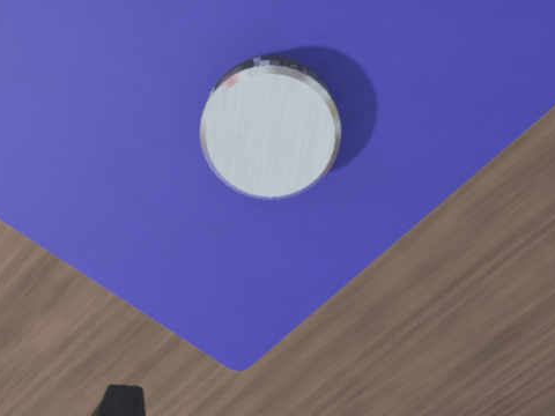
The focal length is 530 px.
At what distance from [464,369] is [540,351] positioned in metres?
0.063

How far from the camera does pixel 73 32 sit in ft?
1.042

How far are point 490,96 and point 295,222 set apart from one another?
0.506ft

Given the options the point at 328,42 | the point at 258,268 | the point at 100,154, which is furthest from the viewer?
the point at 258,268

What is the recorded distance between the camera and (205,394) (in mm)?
458

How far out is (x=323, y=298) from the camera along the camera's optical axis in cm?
41.1

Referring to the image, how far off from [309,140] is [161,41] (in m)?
0.109

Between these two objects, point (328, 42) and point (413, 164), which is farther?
point (413, 164)

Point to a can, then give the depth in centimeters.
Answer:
[269,128], 31.0 centimeters

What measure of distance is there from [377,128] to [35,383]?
35.6cm

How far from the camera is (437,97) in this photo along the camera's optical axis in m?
0.339

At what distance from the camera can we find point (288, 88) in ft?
0.983

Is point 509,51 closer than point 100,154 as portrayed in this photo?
Yes

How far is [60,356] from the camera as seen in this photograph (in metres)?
0.436

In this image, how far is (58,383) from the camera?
1.476 feet

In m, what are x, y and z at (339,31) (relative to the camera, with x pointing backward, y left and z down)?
(-0.320, -0.038, -0.107)

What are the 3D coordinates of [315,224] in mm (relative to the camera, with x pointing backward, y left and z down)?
(-380, -27, 12)

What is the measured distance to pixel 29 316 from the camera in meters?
0.417
